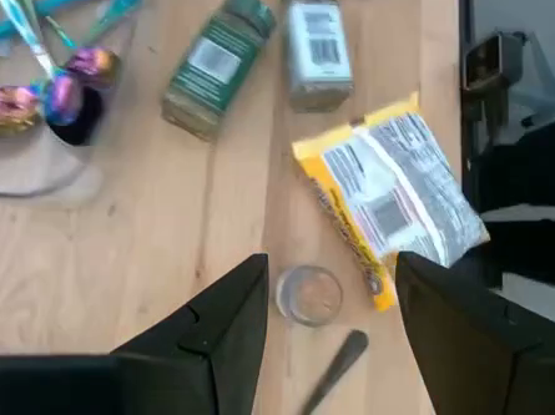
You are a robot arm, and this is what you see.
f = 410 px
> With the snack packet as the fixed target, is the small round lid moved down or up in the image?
up
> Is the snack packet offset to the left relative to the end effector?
no
